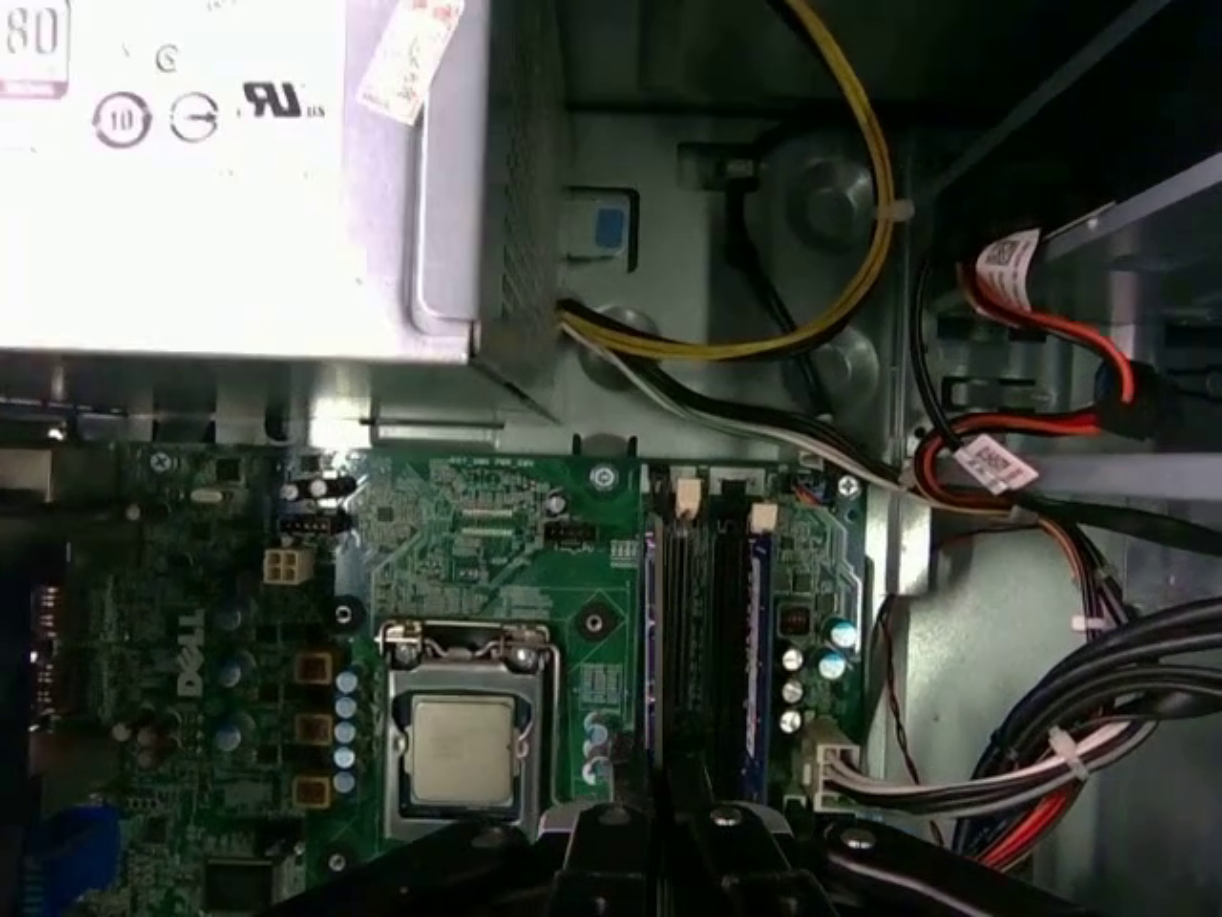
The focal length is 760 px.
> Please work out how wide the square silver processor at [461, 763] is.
1.2 inches
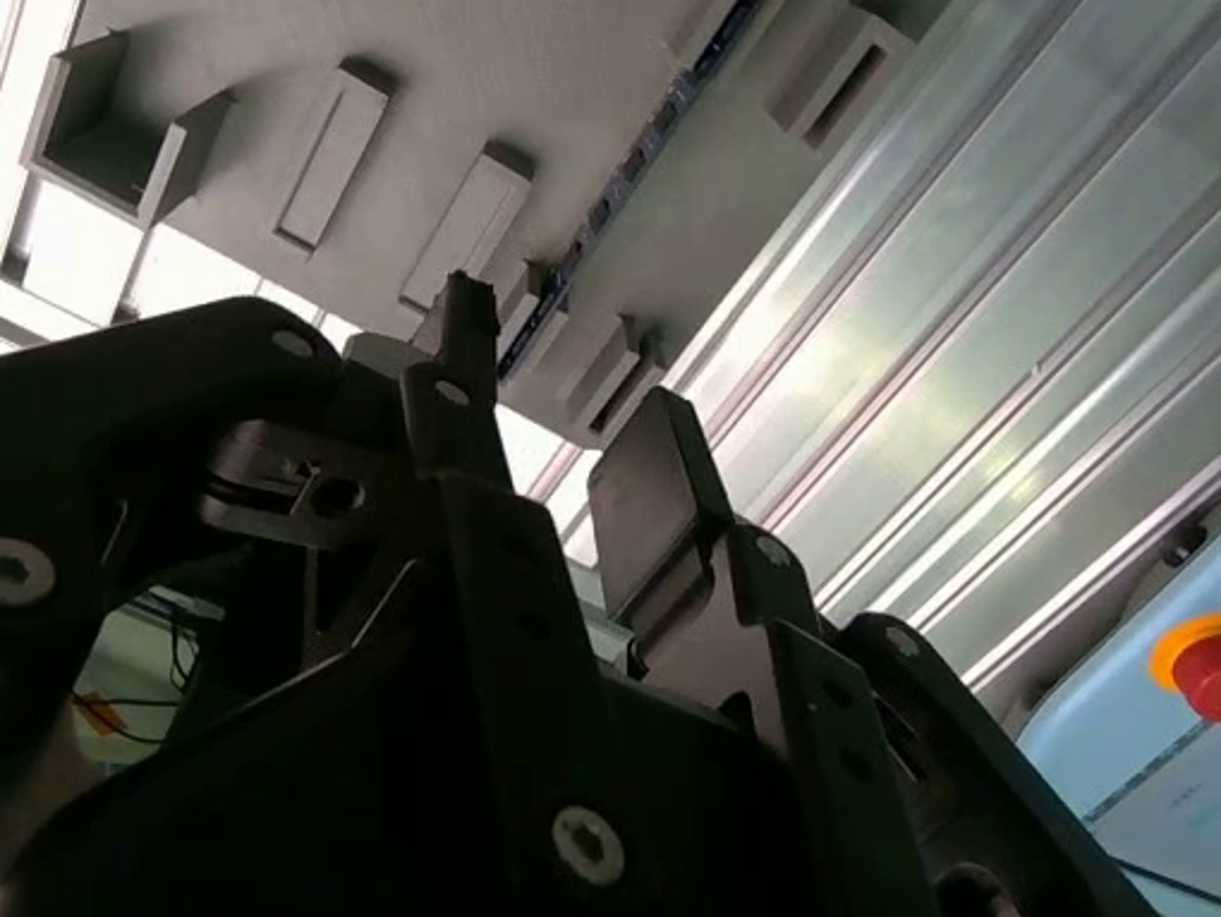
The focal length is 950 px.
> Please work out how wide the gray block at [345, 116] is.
0.7 inches
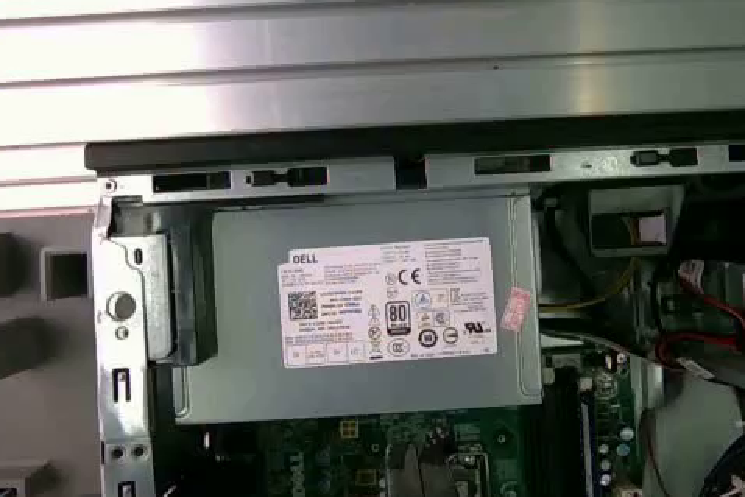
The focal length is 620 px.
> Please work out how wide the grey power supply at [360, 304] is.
3.1 inches
